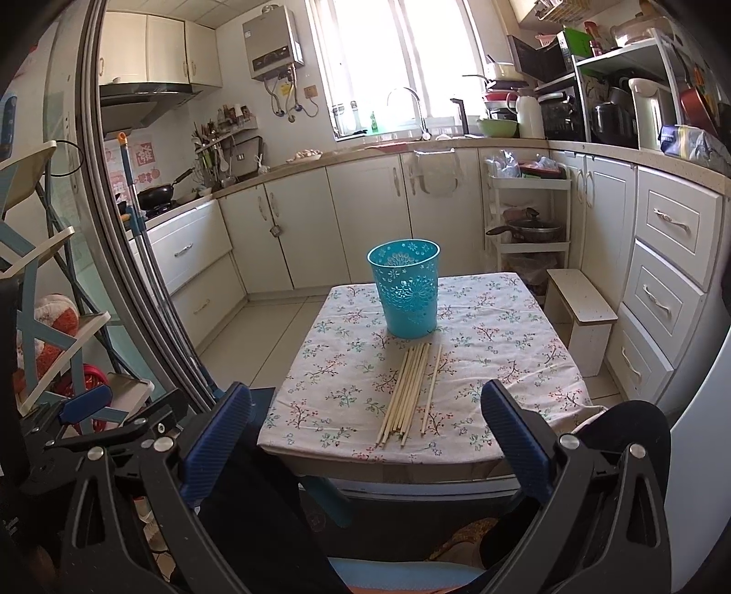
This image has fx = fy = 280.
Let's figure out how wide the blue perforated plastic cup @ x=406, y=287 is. About 11.2 cm
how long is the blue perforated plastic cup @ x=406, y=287 About 19.8 cm
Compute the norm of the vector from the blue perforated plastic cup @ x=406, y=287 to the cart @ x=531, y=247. About 86.9 cm
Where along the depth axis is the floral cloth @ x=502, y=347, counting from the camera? About 45.7 cm
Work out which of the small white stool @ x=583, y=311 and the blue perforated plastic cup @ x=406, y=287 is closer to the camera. The blue perforated plastic cup
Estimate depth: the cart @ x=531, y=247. About 102.4 cm
